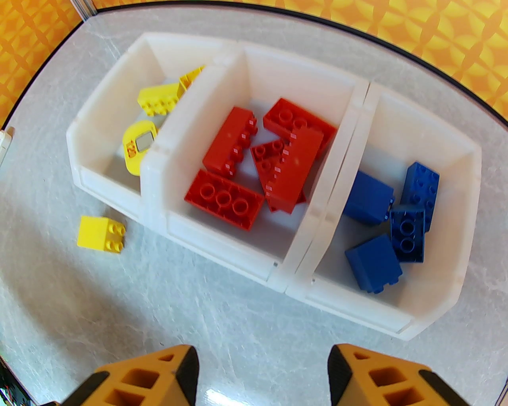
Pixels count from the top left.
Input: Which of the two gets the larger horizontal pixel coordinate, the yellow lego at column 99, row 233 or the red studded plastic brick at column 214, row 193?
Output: the red studded plastic brick
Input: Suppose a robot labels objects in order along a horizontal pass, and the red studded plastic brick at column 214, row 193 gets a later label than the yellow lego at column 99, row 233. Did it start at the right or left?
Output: left
